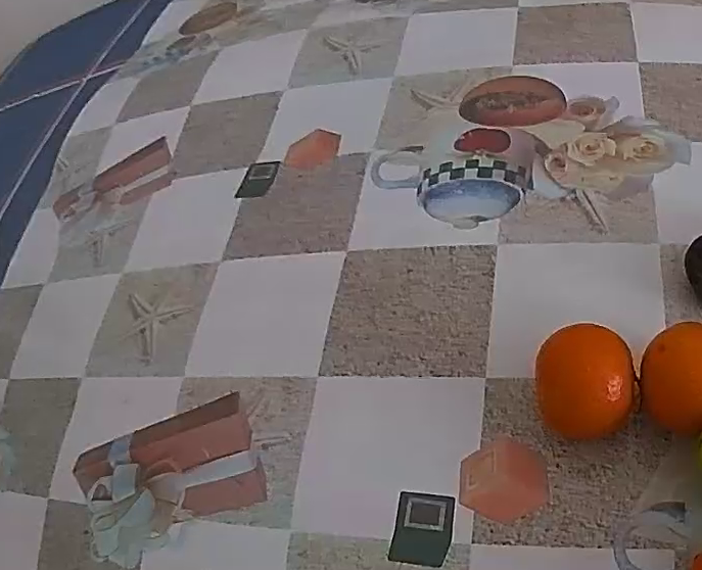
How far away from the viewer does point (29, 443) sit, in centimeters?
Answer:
28.5 centimeters
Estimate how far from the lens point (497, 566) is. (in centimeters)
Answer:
18.1 centimeters
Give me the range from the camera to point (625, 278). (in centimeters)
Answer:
22.6 centimeters
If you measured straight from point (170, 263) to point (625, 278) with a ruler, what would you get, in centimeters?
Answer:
21.8 centimeters
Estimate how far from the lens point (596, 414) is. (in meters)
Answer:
0.175 meters
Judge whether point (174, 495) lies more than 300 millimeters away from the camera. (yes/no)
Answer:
no
